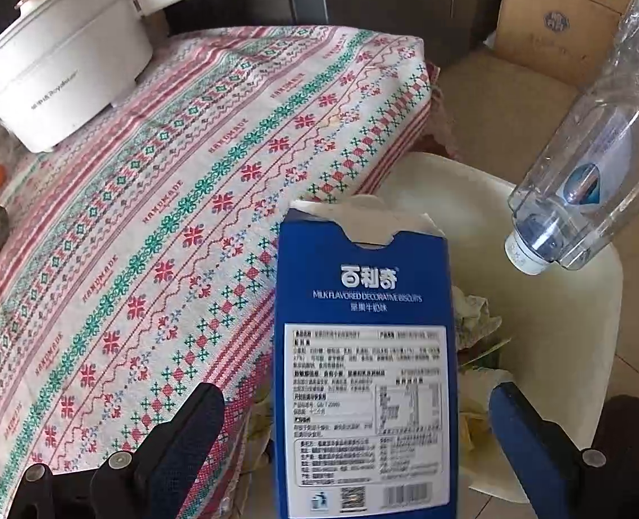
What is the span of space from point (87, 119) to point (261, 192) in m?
0.28

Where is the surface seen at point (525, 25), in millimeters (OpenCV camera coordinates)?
(547, -688, 699)

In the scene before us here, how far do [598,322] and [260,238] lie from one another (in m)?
0.25

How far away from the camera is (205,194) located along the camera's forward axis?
228 millimetres

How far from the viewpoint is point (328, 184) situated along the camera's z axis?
0.21 m

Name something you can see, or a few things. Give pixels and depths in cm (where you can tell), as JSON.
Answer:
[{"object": "white trash bin", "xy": [582, 316], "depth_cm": 23.0}, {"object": "blue biscuit box", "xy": [363, 390]}]

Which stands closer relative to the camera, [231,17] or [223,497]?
[223,497]

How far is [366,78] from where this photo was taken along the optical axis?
0.811ft

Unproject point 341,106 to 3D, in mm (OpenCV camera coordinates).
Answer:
(14, -114, 244)

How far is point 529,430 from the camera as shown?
6.4 cm

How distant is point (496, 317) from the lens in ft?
1.14

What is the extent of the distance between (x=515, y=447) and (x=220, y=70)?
0.38 metres

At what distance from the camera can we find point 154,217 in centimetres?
22.9

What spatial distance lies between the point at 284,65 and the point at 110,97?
0.21 meters

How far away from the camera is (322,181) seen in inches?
8.29

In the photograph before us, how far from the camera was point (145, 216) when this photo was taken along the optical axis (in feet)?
0.76

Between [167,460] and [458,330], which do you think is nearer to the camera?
[167,460]

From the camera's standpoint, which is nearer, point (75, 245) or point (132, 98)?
point (75, 245)
